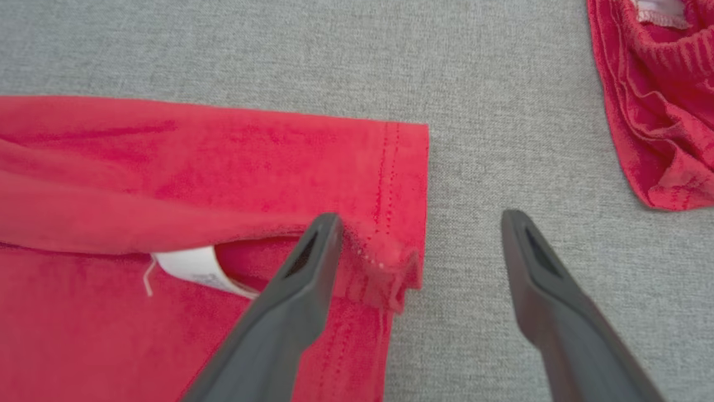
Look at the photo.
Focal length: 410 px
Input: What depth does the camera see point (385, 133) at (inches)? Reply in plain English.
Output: The estimated depth of point (385, 133) from the camera is 6.1 inches.
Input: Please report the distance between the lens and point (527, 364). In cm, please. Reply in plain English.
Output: Relative to the camera, point (527, 364) sits at a depth of 14.4 centimeters.
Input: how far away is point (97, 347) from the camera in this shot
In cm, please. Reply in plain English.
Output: Point (97, 347) sits 14.2 centimeters from the camera.
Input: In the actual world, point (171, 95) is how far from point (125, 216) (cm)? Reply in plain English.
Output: The estimated distance from point (125, 216) to point (171, 95) is 6.7 centimeters.
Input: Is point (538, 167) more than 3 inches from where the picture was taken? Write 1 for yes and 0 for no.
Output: 1
